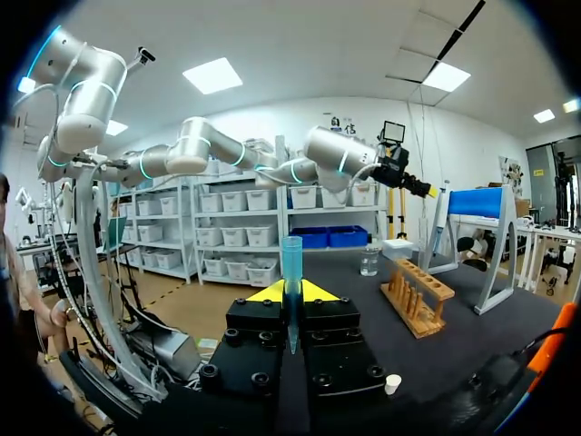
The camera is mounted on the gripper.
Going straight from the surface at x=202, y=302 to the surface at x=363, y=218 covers 227 cm.
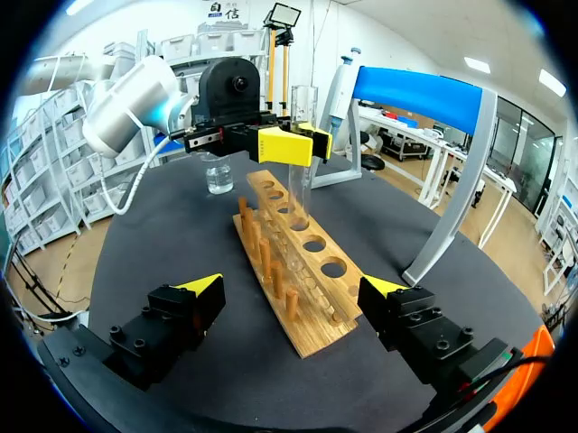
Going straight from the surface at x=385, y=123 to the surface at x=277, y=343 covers 201 cm.
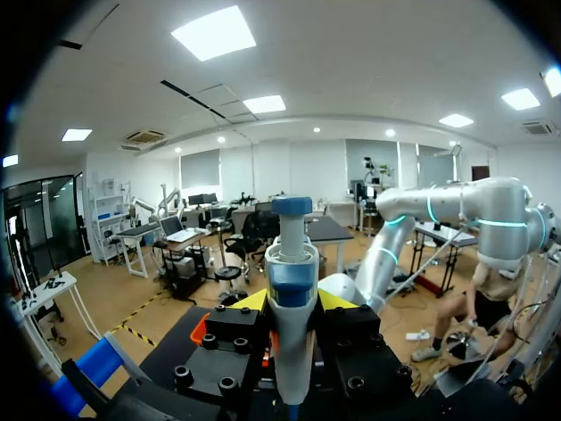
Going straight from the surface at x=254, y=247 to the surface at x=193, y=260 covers 100 cm.
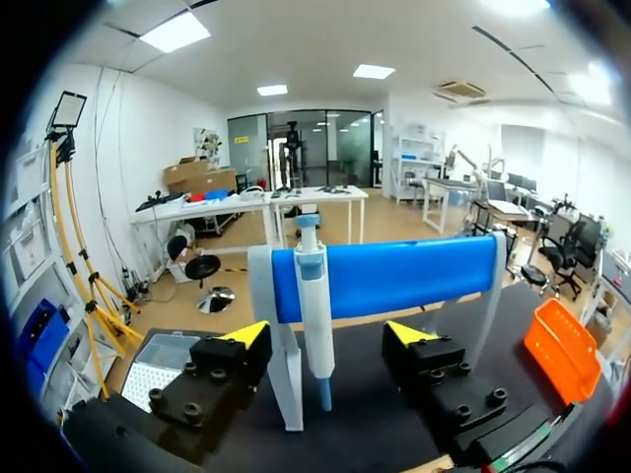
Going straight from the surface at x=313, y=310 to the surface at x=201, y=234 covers 337 cm.
